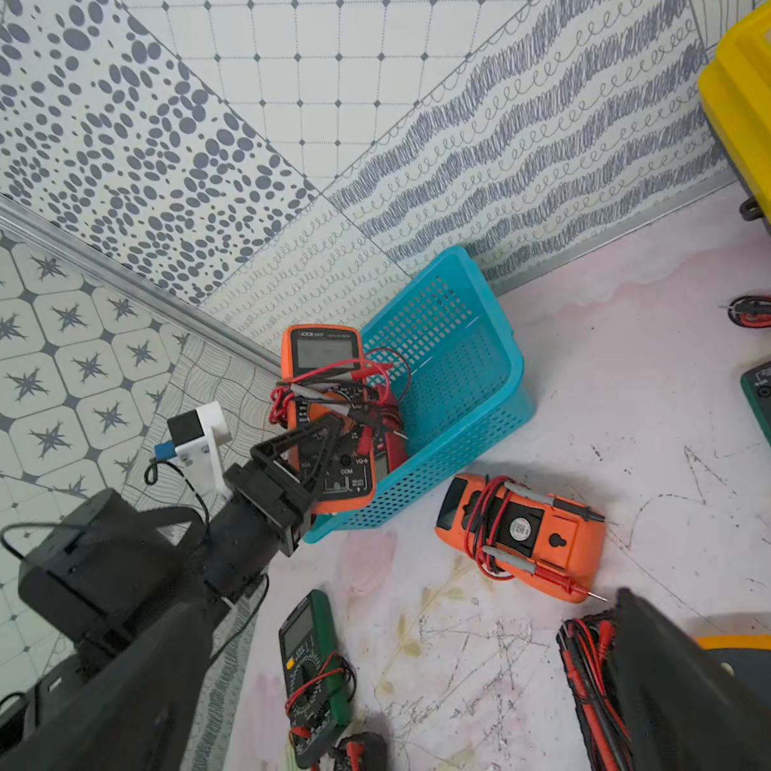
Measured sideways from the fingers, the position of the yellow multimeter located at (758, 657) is 9 inches to the right.
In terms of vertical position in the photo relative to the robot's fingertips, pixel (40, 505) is further up.
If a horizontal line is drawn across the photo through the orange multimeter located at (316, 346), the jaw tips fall below it.
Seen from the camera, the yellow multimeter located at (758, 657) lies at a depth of 11 inches.
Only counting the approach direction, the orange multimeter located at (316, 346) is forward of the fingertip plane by 13 inches.
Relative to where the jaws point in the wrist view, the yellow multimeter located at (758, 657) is 7 inches down.
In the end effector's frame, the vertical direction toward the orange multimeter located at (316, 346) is down.
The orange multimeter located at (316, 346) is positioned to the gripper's left.
